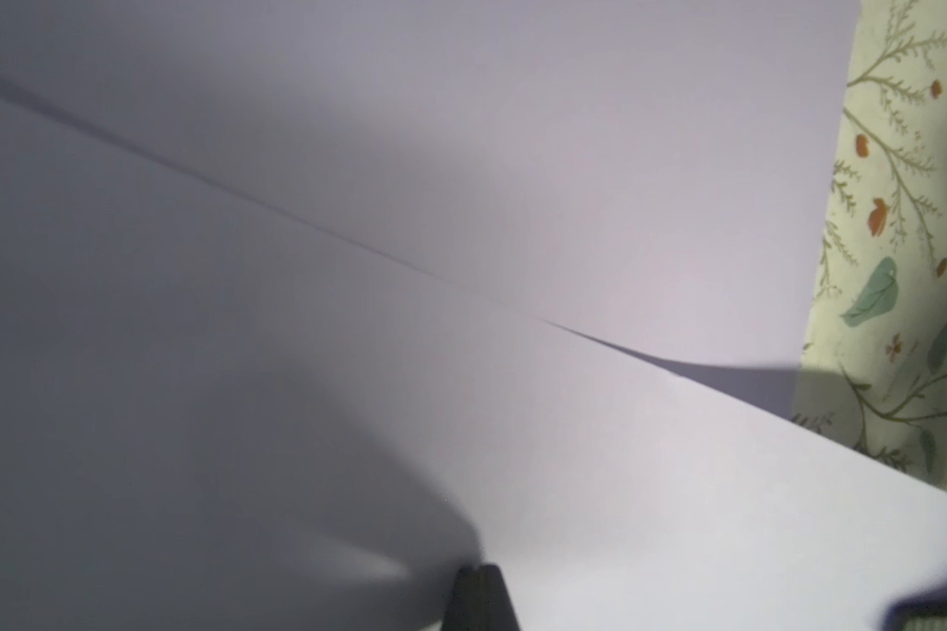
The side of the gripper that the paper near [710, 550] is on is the right.
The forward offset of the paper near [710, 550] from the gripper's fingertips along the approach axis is 21 millimeters.
